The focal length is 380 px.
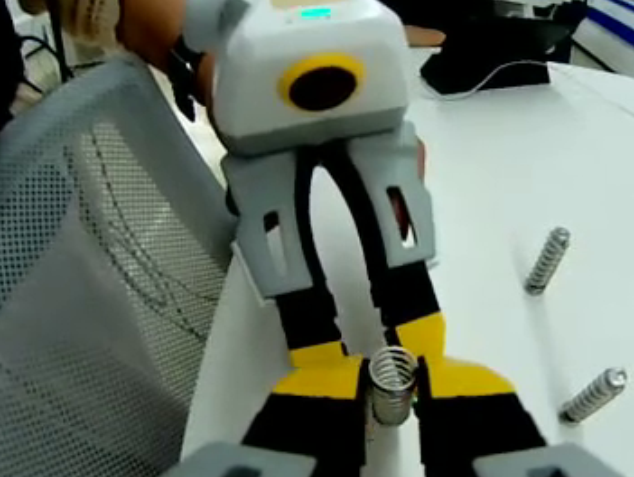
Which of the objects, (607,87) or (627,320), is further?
(607,87)

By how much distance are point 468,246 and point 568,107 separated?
13.84 inches

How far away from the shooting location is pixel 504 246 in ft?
0.90

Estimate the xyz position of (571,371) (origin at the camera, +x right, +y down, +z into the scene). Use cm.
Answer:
(15.4, 9.3, 19.3)

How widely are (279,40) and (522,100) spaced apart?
1.594ft

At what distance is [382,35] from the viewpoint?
0.331ft

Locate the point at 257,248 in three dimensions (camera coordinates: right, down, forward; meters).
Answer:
(-0.024, 0.004, 0.150)

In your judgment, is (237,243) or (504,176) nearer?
(237,243)

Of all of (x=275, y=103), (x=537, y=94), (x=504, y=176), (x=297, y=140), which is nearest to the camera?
(x=275, y=103)

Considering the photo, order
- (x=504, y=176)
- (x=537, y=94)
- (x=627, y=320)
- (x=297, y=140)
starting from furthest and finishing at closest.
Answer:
(x=537, y=94)
(x=504, y=176)
(x=627, y=320)
(x=297, y=140)

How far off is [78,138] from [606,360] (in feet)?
1.22

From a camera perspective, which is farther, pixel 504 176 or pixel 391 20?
pixel 504 176

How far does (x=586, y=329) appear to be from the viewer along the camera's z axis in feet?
0.69

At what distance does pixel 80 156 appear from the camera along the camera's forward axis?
0.694ft

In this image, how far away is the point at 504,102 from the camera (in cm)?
45.0

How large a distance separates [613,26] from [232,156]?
3859mm

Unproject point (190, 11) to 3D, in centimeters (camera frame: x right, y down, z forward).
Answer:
(-4.7, -7.4, 10.9)

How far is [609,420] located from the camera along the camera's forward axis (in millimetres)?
164

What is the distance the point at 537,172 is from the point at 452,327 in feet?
0.70

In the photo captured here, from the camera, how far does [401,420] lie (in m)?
0.14

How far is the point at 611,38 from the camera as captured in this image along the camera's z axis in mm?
2324

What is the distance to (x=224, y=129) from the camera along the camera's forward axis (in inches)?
5.25

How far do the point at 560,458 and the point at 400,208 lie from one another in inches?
4.74
